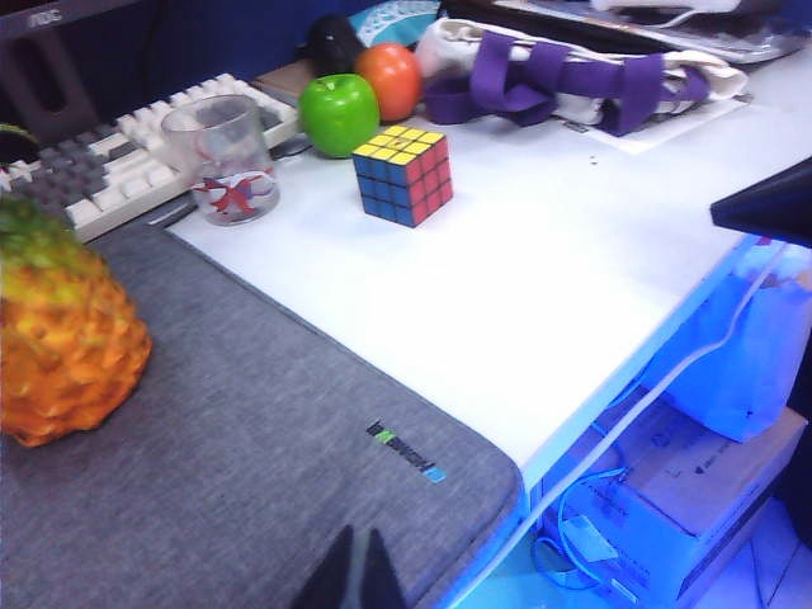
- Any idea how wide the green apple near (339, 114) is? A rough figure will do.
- ~8 cm.
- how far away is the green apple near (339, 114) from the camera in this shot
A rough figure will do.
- ~55 cm.
